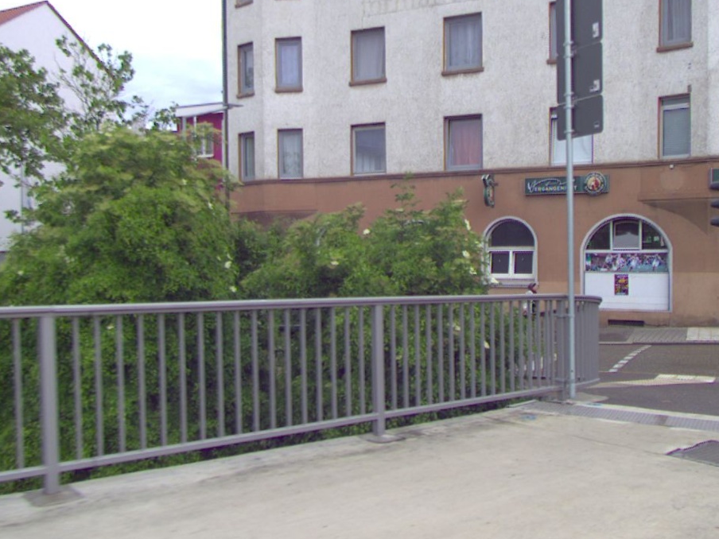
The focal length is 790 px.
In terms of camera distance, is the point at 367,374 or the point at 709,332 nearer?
the point at 367,374

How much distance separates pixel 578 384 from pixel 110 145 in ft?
26.4

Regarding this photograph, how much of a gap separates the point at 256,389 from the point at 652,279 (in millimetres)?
15238

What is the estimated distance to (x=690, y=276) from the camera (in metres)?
22.6

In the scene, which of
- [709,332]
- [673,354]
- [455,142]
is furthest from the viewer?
[455,142]

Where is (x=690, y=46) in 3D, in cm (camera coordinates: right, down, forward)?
(972, -630, 2334)

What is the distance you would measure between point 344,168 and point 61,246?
1687 centimetres

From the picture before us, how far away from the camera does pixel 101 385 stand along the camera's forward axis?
10728 millimetres

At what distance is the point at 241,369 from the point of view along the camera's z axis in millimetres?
12247

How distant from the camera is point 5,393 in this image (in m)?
11.6

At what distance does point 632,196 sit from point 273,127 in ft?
40.4

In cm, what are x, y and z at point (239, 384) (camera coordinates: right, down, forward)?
(-178, 164, 1169)

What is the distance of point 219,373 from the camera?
39.2 feet

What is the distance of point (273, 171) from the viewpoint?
91.6 ft

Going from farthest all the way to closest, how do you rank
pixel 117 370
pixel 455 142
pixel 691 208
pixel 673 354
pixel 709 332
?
pixel 455 142
pixel 691 208
pixel 709 332
pixel 673 354
pixel 117 370

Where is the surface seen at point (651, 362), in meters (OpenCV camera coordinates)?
(5.11, 1.57, 13.90)

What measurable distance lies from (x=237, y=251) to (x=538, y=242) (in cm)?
1367

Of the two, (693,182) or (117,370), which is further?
(693,182)

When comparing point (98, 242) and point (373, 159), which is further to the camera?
point (373, 159)

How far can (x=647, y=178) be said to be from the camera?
23.0 metres

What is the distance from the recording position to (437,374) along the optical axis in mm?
9649

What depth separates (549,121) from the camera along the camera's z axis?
2421 centimetres

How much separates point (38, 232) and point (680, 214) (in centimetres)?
1776
